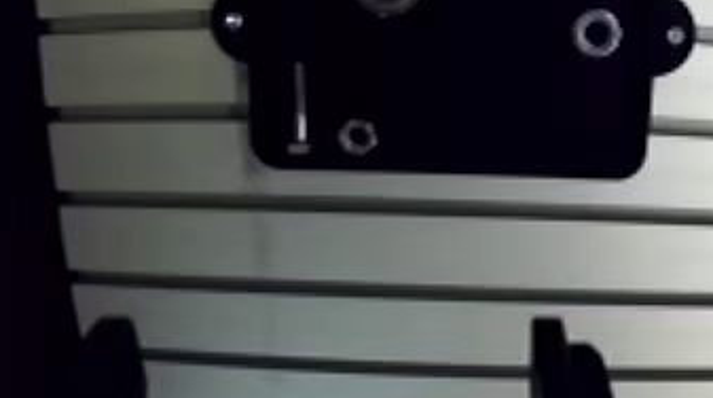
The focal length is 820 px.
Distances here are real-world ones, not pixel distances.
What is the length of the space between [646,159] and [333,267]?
180 millimetres

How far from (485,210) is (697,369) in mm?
166

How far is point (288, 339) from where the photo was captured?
0.469 meters

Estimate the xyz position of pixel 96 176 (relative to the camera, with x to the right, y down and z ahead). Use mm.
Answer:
(-151, -14, 452)

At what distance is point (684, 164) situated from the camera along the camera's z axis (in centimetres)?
40.5

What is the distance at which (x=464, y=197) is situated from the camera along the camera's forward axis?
0.429m

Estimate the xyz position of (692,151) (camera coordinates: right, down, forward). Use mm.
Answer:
(176, -27, 402)

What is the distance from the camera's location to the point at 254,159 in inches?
17.15

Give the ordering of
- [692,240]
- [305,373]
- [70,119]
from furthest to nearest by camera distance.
[305,373] > [70,119] > [692,240]

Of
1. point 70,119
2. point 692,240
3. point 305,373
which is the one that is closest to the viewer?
point 692,240

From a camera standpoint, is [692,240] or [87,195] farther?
[87,195]

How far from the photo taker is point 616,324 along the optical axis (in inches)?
17.27

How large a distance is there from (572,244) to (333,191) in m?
0.132

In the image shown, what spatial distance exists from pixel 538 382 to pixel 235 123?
0.317 meters

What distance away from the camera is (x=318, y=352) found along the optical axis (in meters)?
0.468

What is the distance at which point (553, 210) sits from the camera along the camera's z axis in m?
0.426

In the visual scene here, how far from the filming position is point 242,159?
437mm

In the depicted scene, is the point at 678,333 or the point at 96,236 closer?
the point at 678,333

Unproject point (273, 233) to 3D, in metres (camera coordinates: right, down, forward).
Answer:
(-0.046, 0.019, 0.448)

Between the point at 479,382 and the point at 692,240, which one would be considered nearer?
the point at 692,240

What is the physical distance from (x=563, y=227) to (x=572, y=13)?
116mm

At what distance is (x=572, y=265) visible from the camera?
1.417 ft

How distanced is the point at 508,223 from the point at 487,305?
5.0 centimetres
